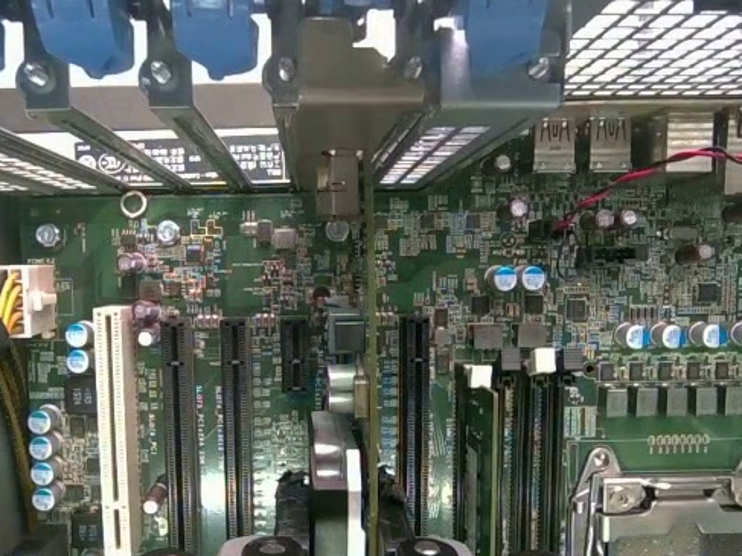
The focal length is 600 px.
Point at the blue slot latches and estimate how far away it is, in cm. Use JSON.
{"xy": [214, 3], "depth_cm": 8.4}
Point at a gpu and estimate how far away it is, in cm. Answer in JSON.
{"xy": [334, 552], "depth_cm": 13.0}
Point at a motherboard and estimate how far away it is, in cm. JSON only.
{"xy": [463, 325], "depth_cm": 20.9}
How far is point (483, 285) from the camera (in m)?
0.21
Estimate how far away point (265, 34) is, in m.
0.10
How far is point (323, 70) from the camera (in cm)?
9.7
